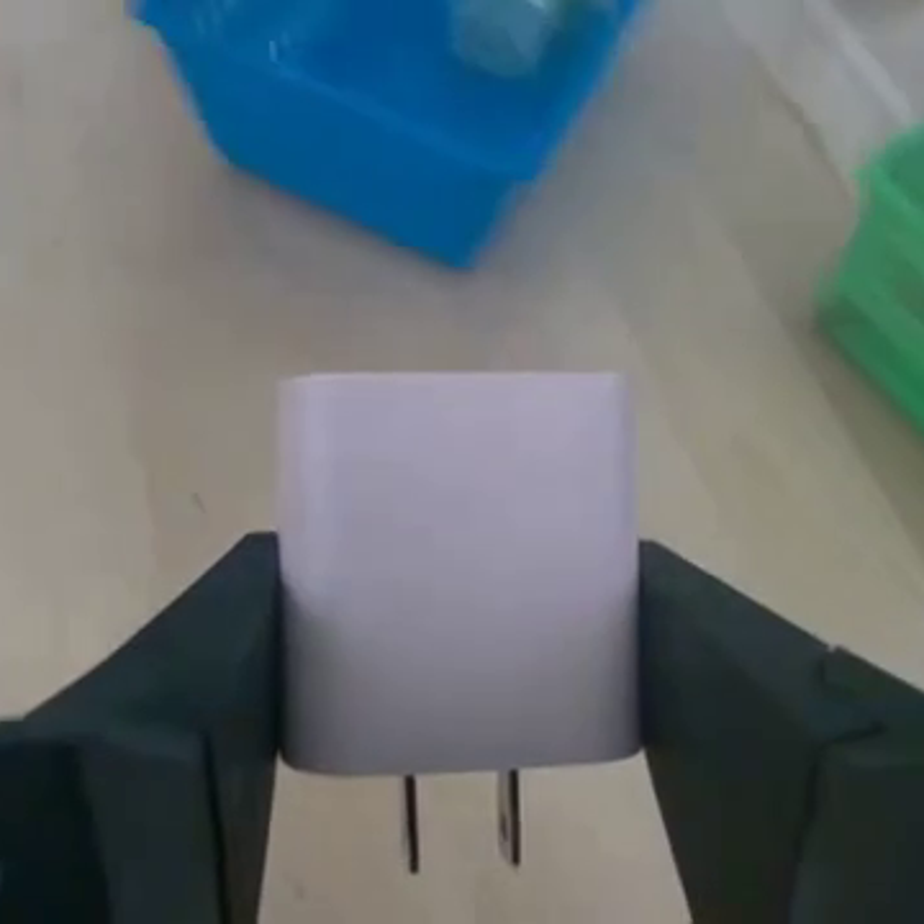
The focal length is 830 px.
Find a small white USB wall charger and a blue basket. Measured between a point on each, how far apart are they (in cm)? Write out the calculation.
Small white USB wall charger: at (455, 571), depth ≈ 9.1 cm
Blue basket: at (381, 116), depth ≈ 19.6 cm
Difference in the image plane ≈ 9.3 cm
Depth difference = 19.6 − 9.1 = 10.5 cm
Straight-line distance = √(difference in the image plane² + depth difference²) = √(9.3² + 10.5²) = 14.0 cm
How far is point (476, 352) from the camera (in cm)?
23.5
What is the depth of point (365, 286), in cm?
24.3
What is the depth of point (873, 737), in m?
0.06
